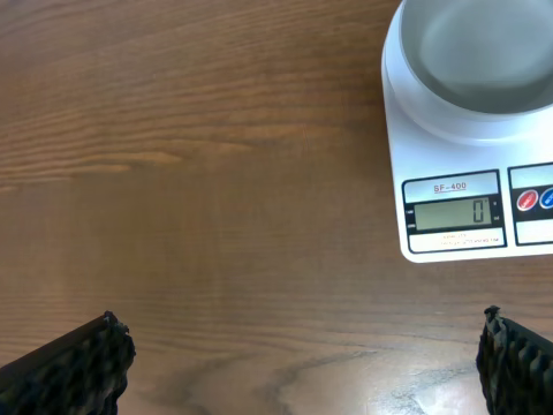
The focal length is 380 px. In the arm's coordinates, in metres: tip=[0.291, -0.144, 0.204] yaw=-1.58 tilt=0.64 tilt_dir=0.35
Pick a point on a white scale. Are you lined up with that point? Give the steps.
White scale: pixel (418, 150)
Spot straight below the gripper: (372, 285)
Error right in the picture: about 0.038 m
Error up in the picture: about 0.101 m
Picture right, in the arm's axes = (cos(yaw), sin(yaw)) = (cos(-1.58), sin(-1.58)) = (-0.009, -1.000)
Picture up, in the arm's axes = (-sin(yaw), cos(yaw)) = (1.000, -0.009)
Move = error right * picture right + error up * picture up = 0.038 * (-0.009, -1.000) + 0.101 * (1.000, -0.009) = (0.101, -0.039) m
Goal = tip + move = (0.291, -0.144) + (0.101, -0.039) = (0.392, -0.183) m
Length of the move = sqrt(0.101^2 + (-0.039)^2) = 0.108 m
Lined up (within 0.02 m)? 0.108 >= 0.02, so no
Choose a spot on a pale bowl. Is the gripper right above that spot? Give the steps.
Pale bowl: pixel (506, 52)
Spot straight below the gripper: (372, 285)
Error right in the picture: about 0.097 m
Error up in the picture: about 0.161 m
Picture right, in the arm's axes = (cos(yaw), sin(yaw)) = (cos(-1.58), sin(-1.58)) = (-0.009, -1.000)
Picture up, in the arm's axes = (-sin(yaw), cos(yaw)) = (1.000, -0.009)
Move = error right * picture right + error up * picture up = 0.097 * (-0.009, -1.000) + 0.161 * (1.000, -0.009) = (0.160, -0.098) m
Goal = tip + move = (0.291, -0.144) + (0.160, -0.098) = (0.451, -0.242) m
Length of the move = sqrt(0.160^2 + (-0.098)^2) = 0.188 m
Lined up (within 0.02 m)? 0.188 >= 0.02, so no
